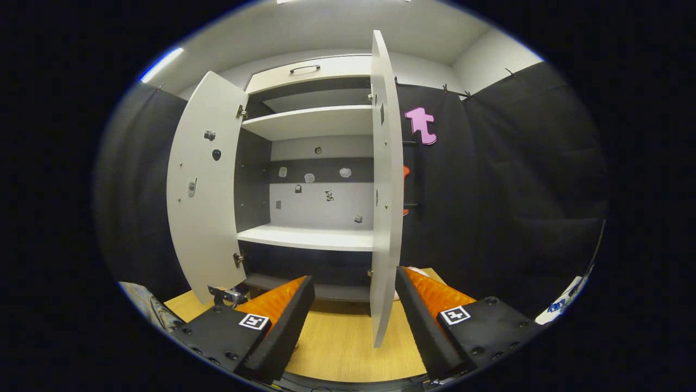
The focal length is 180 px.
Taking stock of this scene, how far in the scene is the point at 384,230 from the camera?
0.875 ft

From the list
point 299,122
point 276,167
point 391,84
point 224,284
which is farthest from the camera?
point 276,167

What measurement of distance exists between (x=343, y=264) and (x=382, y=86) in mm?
780

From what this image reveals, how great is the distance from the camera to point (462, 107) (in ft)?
2.835

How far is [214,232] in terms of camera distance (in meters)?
0.408

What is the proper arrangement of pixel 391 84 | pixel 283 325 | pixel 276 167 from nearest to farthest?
pixel 283 325 → pixel 391 84 → pixel 276 167

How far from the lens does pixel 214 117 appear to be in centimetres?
34.9

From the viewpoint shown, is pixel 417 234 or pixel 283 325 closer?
pixel 283 325

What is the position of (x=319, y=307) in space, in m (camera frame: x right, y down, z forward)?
(-0.116, 0.493, 0.573)

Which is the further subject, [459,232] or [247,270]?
[459,232]

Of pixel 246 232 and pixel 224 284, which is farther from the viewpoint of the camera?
pixel 246 232

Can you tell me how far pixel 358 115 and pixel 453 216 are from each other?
819 millimetres

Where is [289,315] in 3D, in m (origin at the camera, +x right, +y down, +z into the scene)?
(-0.036, 0.080, 0.079)

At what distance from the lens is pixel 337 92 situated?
571 mm

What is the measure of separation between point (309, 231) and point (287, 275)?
0.782ft

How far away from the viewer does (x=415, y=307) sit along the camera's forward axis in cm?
8.3

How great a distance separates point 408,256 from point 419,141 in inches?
30.20

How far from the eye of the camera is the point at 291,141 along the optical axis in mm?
779

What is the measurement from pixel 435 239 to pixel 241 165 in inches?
42.04

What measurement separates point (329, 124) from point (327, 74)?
0.221 metres

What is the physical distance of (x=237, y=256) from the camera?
503 millimetres

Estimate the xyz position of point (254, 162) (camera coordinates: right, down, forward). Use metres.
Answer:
(-0.396, -0.179, 0.637)

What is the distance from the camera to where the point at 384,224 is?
0.267 m
